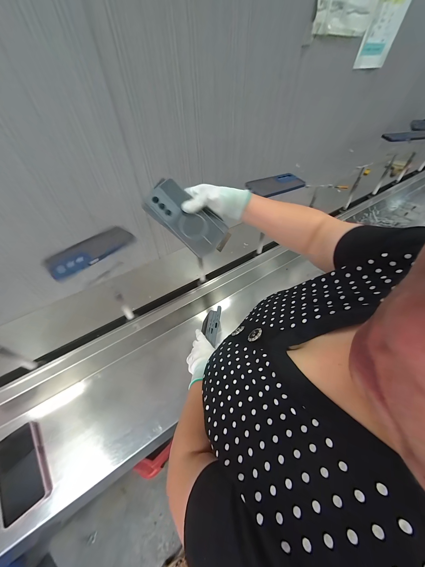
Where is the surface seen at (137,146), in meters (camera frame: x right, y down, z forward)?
(-0.200, -0.365, 0.539)

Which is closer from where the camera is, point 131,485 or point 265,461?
point 265,461

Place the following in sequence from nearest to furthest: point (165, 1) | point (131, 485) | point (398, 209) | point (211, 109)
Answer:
point (165, 1) → point (211, 109) → point (131, 485) → point (398, 209)

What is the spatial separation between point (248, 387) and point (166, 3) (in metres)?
0.74

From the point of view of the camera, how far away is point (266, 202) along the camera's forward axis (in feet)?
1.33

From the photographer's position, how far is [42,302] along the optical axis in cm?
62.6

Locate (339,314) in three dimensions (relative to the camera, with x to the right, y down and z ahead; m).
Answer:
(0.142, 0.035, 0.226)

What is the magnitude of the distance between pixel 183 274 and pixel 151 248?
162mm

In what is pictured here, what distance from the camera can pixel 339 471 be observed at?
13.7 centimetres

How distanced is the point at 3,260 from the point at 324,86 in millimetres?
1220

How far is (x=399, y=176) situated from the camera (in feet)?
3.68

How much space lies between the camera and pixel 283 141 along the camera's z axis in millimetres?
1026

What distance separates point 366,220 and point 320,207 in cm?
28.9

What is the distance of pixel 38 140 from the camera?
1.417ft

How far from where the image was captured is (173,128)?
0.57 metres

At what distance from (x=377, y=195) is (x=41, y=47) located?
1.34m

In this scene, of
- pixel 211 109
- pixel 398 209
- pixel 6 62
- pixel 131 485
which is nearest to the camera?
pixel 6 62

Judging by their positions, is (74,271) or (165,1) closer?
(74,271)

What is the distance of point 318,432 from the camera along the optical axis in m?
0.16

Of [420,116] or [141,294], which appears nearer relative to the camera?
[141,294]

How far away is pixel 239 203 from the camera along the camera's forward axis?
415 mm

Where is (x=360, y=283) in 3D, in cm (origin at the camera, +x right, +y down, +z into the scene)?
(18.1, 0.0, 24.6)

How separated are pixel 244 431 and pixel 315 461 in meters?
0.07
